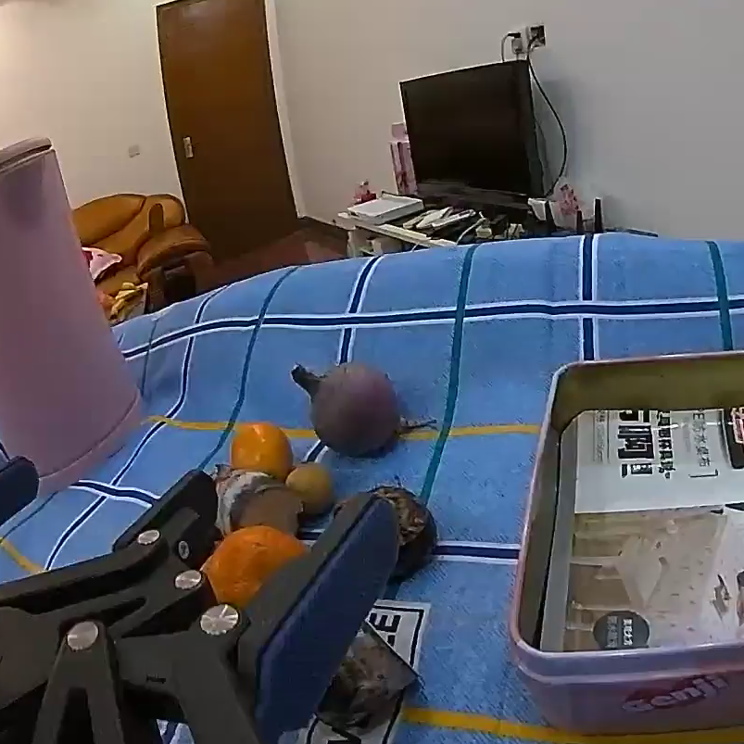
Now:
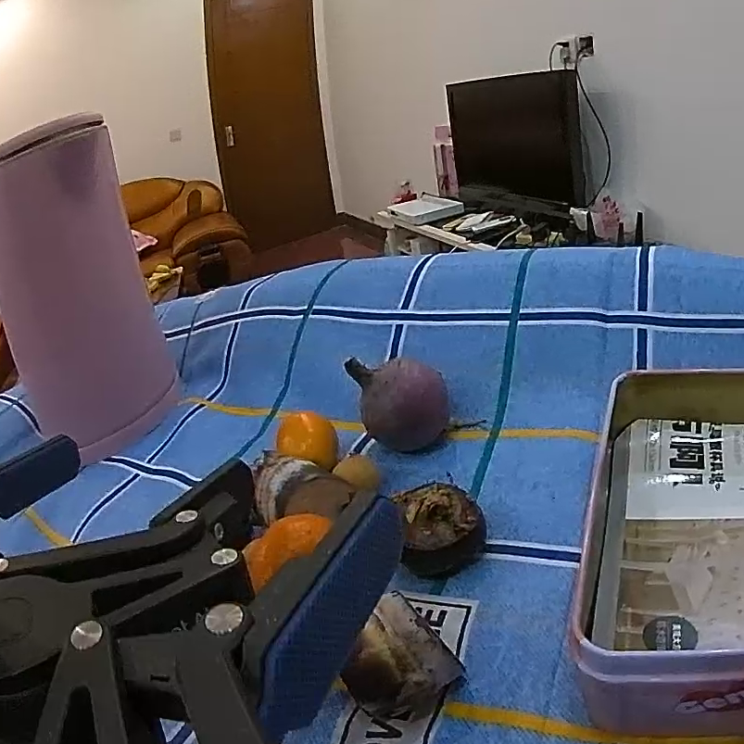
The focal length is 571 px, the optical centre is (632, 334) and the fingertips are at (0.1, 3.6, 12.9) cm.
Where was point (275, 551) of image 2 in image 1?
[229, 566]
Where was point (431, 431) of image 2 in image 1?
[380, 434]
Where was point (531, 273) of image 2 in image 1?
[475, 269]
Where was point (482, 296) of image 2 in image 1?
[427, 294]
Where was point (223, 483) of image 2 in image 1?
[183, 499]
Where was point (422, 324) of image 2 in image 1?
[370, 327]
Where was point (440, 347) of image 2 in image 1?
[388, 349]
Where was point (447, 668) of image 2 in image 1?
[397, 674]
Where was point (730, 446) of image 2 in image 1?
[679, 433]
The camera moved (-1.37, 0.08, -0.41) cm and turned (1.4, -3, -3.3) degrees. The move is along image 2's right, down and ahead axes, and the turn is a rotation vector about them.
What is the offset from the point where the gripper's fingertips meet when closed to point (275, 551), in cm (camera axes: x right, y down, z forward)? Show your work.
Same point in image 1: (229, 566)
Lens distortion: too large to triangulate
Estimated depth ≈ 16.7 cm
Right of the camera ≈ -13.0 cm
Down from the camera ≈ 7.9 cm
Offset = (right, down, depth) - fingertips = (-13.0, 7.9, 16.7) - (0.1, 3.6, 12.9) = (-13.1, 4.3, 3.8) cm
Between the fingers? no
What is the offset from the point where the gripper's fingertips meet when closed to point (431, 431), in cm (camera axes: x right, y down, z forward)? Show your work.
Same point in image 1: (380, 434)
Lens distortion: too large to triangulate
Estimated depth ≈ 28.1 cm
Right of the camera ≈ -10.5 cm
Down from the camera ≈ 5.0 cm
Offset = (right, down, depth) - fingertips = (-10.5, 5.0, 28.1) - (0.1, 3.6, 12.9) = (-10.6, 1.4, 15.2) cm
Between the fingers? no
